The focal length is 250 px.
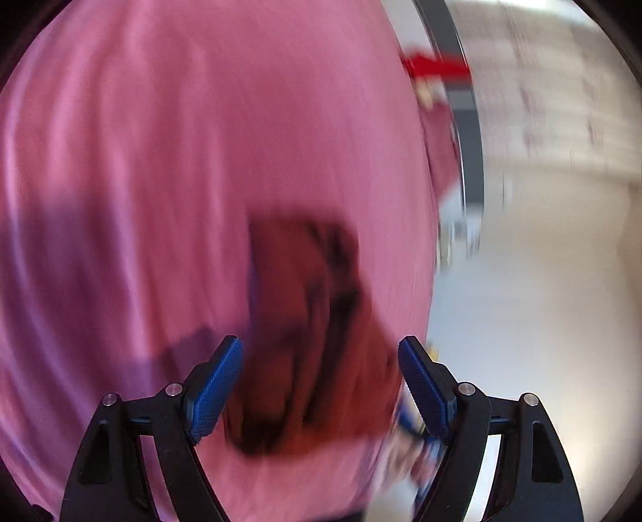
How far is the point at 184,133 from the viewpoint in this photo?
0.393ft

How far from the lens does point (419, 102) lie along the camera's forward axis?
1.163 metres

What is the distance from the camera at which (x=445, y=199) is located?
181.6 centimetres

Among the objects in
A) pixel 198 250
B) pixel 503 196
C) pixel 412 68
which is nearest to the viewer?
pixel 198 250

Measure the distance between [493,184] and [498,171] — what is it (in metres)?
0.130

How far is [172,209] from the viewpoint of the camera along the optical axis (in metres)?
0.123

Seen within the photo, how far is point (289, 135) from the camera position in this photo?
208 millimetres

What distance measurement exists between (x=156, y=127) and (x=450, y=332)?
2038 mm

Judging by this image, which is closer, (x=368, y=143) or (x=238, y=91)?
(x=238, y=91)

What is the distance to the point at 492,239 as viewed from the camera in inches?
76.42

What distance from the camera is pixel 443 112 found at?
4.033 feet

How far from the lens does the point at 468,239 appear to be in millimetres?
2025

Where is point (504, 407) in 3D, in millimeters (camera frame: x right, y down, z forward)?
(68, 51, 62)

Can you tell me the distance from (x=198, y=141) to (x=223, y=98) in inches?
1.78

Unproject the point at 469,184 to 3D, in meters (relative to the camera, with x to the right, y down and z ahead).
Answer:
(1.197, -0.704, 1.645)

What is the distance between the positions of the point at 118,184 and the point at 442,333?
2.051m

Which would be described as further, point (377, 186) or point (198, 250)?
point (377, 186)

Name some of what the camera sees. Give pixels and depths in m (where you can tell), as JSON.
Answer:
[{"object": "grey bar", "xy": [466, 133], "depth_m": 1.348}, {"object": "pink bedspread", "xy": [181, 153], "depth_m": 0.121}, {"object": "dark red garment", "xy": [305, 333]}]
